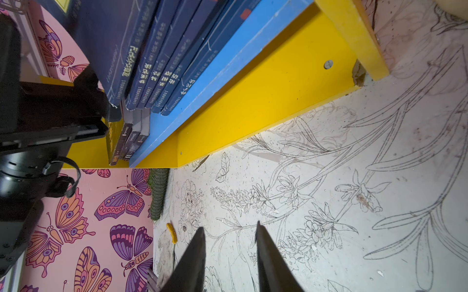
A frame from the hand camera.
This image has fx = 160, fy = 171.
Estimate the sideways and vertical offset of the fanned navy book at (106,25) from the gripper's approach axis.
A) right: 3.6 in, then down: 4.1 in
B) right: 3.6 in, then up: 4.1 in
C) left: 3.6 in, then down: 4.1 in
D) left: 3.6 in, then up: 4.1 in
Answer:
D)
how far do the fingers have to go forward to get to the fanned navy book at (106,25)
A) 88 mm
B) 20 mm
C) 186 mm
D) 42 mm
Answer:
A)
